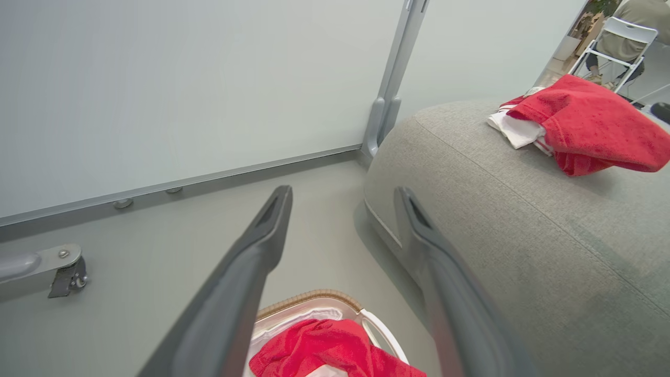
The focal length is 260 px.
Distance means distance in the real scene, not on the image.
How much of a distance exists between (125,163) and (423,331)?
2.186ft

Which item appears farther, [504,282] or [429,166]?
[429,166]

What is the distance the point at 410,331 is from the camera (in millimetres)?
489

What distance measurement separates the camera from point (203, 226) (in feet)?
1.885

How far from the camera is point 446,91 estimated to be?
89.2cm

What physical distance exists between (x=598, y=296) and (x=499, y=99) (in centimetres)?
44.3

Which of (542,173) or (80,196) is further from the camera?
(80,196)

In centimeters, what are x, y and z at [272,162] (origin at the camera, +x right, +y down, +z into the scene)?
(-16.8, -4.7, 67.7)

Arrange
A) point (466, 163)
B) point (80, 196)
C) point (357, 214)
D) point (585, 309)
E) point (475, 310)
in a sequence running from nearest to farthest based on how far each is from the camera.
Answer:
point (475, 310) → point (585, 309) → point (466, 163) → point (80, 196) → point (357, 214)

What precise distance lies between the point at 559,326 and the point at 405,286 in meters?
0.296

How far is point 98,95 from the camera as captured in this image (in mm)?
390

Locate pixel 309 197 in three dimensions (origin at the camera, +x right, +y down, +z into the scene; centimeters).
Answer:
(-7.4, 4.8, 70.8)

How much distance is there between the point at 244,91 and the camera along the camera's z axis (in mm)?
520

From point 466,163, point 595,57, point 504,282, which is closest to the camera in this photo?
point 504,282

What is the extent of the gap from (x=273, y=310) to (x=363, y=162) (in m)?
0.607

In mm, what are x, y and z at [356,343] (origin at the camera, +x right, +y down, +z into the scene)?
(25, 206, 315)

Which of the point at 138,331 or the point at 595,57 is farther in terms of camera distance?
the point at 595,57

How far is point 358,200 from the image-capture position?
29.06 inches

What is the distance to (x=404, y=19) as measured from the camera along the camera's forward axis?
0.623 metres

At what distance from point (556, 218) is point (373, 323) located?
26.7 centimetres

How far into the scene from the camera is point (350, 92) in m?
0.675

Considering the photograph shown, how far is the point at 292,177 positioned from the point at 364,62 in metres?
0.370

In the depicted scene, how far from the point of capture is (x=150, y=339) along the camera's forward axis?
398mm
